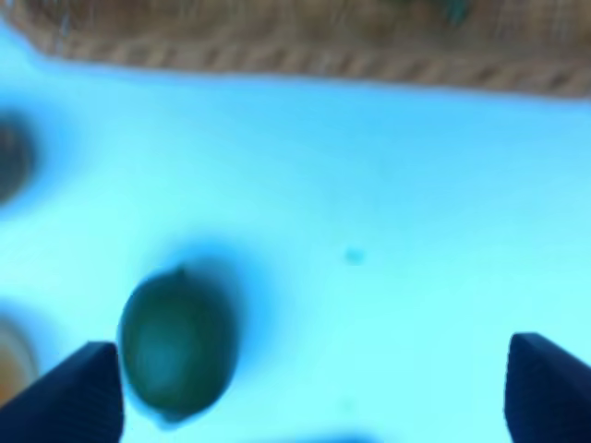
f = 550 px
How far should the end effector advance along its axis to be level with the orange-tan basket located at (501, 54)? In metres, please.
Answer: 0.129
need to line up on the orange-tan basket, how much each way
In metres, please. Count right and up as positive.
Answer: (+0.077, +0.052)
